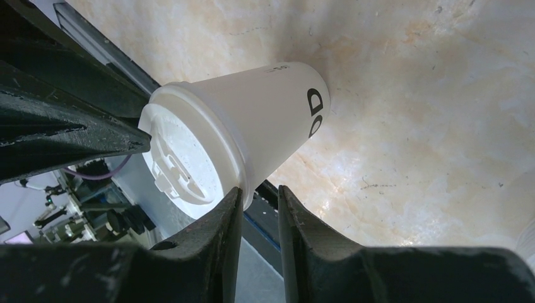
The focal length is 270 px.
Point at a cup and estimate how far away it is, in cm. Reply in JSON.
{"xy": [229, 123], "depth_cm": 13.8}
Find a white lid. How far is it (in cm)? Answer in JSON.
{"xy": [194, 164], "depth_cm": 15.1}
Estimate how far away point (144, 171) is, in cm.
63.9
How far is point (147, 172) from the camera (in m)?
0.622
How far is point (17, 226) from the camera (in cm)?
282.5
